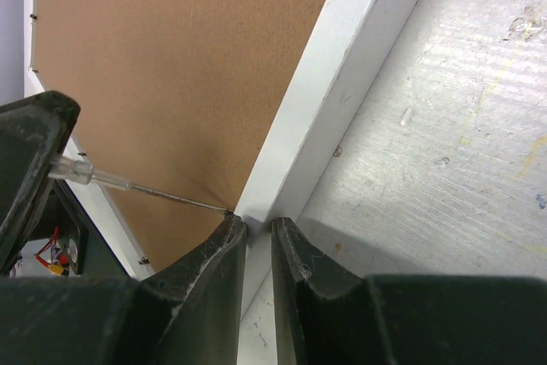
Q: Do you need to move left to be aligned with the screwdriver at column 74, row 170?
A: Yes.
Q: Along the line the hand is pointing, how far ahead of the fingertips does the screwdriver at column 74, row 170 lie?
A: In the pointing direction, the distance still to close between the jaws and the screwdriver at column 74, row 170 is 8 mm.
